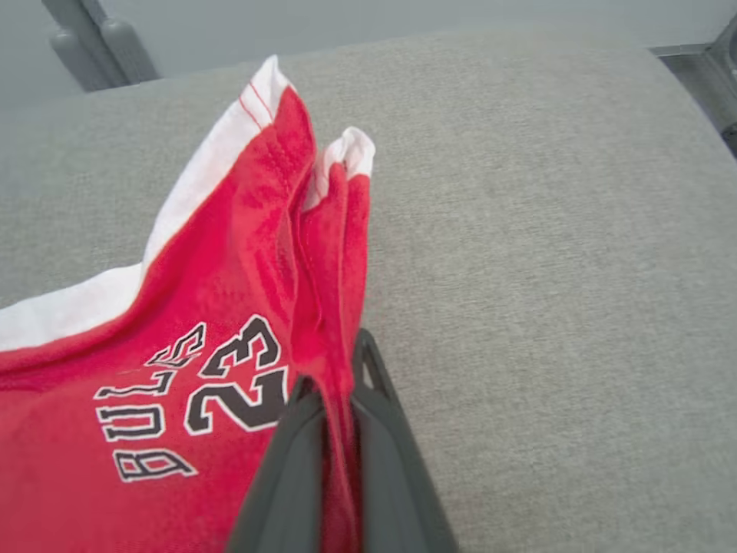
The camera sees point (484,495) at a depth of 14.6 cm.
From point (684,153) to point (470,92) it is 12.6 cm.
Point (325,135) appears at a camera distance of 22.0 cm.
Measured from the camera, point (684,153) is 22.7 cm away.
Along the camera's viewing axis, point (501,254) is 18.9 cm out.
